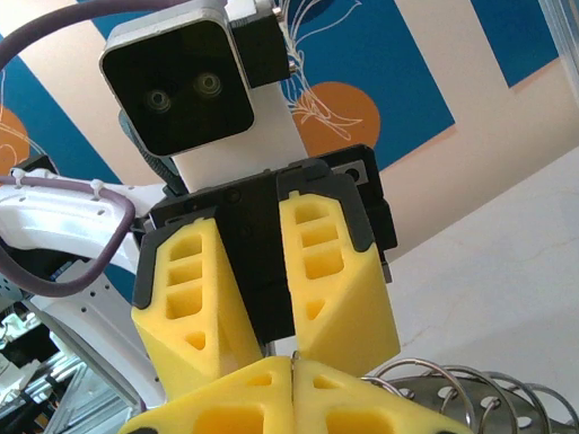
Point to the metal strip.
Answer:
(496,413)

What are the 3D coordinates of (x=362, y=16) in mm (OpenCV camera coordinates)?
(117, -319, 705)

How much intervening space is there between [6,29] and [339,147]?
54.3 cm

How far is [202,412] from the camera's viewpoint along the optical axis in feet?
0.227

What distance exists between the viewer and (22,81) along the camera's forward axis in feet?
2.241

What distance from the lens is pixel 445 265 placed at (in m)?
0.681

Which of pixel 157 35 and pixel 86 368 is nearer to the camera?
pixel 157 35

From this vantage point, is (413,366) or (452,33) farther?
(452,33)

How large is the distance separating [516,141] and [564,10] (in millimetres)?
218

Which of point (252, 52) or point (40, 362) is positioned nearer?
point (252, 52)

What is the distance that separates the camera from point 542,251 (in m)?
0.587

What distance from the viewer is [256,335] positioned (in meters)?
0.178

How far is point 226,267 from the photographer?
149 mm

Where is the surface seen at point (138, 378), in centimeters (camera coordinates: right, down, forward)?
(-16.4, 17.5, 47.6)

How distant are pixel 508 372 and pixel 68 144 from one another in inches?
27.77

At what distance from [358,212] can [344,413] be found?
0.073 metres

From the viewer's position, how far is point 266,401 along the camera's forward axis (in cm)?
7.1

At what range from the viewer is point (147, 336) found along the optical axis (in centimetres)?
11.6
